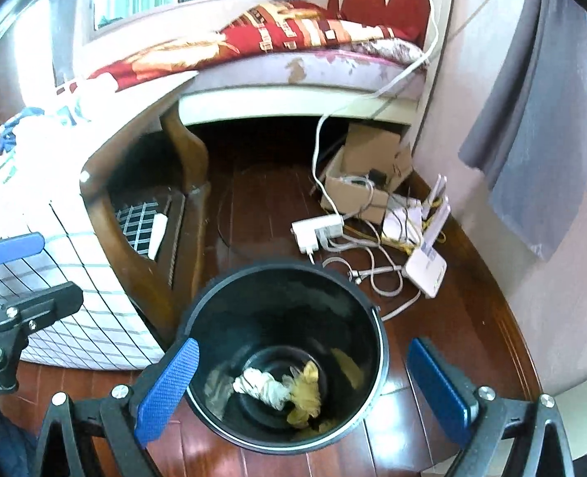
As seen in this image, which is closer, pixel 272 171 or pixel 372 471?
pixel 372 471

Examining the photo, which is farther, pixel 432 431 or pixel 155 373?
pixel 432 431

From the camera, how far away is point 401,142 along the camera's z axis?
834 millimetres

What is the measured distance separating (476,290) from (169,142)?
94.4 cm

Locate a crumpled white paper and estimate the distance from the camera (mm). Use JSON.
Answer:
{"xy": [260, 387], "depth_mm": 389}

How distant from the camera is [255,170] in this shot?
0.951 m

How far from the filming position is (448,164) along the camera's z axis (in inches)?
27.15

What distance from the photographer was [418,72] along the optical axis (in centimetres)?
61.5

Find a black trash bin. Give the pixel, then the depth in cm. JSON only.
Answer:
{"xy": [372, 311], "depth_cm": 28.1}

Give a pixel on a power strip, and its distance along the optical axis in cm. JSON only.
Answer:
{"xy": [320, 230], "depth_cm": 65.6}

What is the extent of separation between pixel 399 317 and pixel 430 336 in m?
0.092

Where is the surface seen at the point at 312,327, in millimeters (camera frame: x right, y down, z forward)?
(32, 150, 412)

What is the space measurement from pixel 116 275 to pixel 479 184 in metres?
0.815

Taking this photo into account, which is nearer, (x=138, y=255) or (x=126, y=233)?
(x=138, y=255)

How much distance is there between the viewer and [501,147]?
34.7cm

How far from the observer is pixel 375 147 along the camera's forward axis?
84.1 centimetres

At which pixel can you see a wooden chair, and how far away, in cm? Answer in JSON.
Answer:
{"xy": [184, 195], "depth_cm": 69.3}

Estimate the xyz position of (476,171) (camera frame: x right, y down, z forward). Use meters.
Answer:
(0.520, -0.210, 0.573)

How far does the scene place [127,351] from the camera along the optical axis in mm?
291

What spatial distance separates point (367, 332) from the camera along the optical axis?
28.4cm

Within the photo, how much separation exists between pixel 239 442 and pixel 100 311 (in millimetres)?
219

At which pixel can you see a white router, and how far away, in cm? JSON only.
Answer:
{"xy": [425, 265], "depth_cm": 59.5}

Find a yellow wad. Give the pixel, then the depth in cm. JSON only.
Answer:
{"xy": [308, 395], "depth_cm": 37.5}
